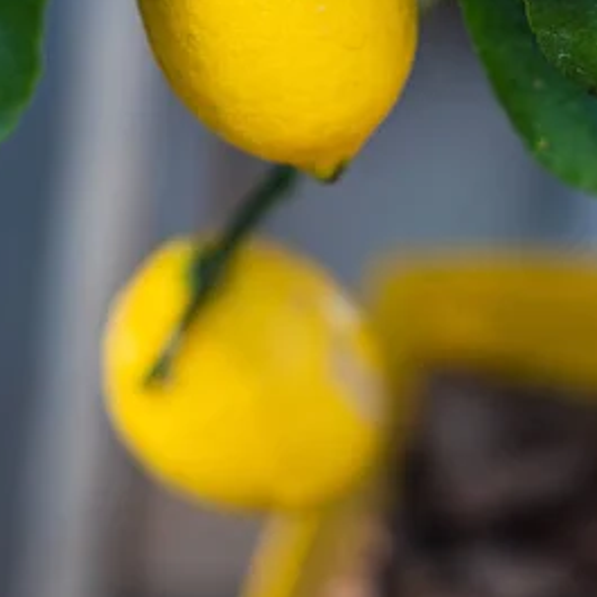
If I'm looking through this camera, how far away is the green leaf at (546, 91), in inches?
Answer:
21.5 inches.
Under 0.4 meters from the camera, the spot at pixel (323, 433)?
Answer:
No.
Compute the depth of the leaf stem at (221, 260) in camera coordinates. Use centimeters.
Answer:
66.5 centimeters.
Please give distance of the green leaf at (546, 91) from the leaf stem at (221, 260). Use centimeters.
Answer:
15.0 centimeters.
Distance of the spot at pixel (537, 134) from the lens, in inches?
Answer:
21.7 inches.
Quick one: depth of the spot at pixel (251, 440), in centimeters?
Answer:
68.6 centimeters.
